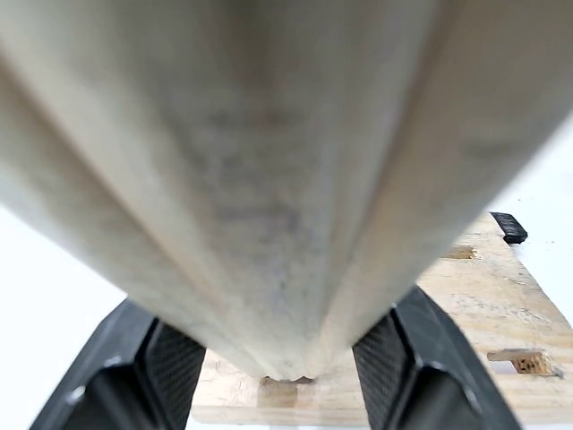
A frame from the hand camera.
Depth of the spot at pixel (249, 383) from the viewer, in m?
~0.103 metres
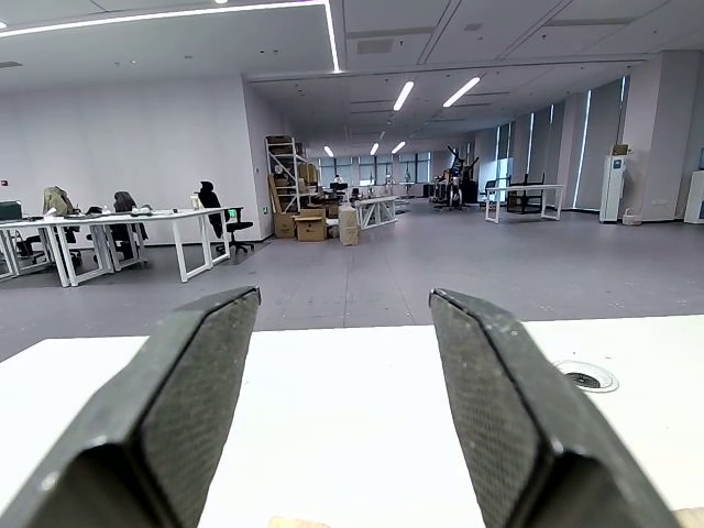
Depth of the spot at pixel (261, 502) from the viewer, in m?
~0.222 metres
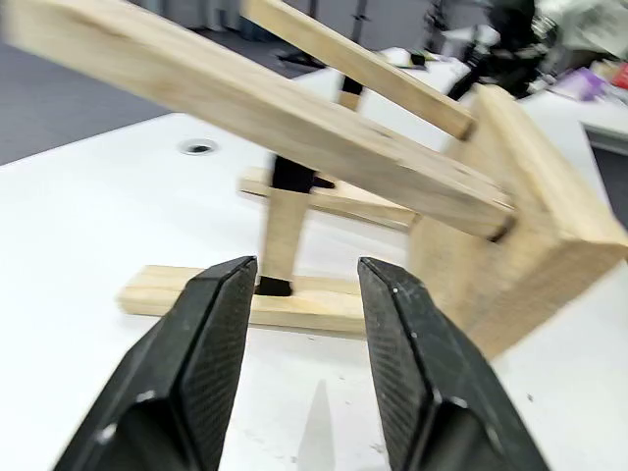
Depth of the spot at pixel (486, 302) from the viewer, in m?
~0.131 metres
